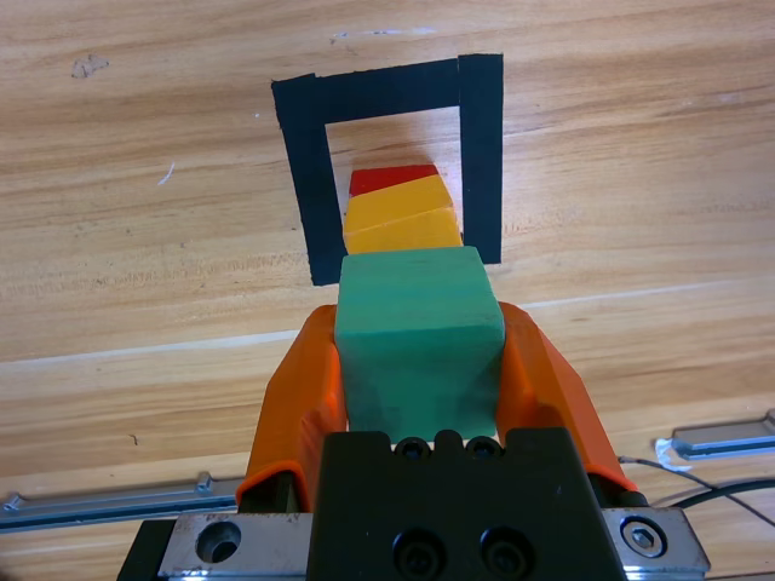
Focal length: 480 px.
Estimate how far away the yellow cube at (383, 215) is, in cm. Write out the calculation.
True span ≈ 3.9 cm
Opposite edges: (345, 219), (453, 210)
Span in the image = √((453 − 345)² + (219 − 210)²) = 108 px
Distance = focal length × true span / span in the image = 480 × 3.9 / 108 = 17.3 cm
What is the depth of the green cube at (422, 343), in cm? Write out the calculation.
True span ≈ 3.9 cm
Opposite edges: (338, 348), (503, 340)
Span in the image = √((503 − 338)² + (348 − 340)²) = 165 px
Distance = focal length × true span / span in the image = 480 × 3.9 / 165 = 11.3 cm
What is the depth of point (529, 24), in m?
0.202
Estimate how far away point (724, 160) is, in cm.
23.4
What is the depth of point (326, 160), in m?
0.227
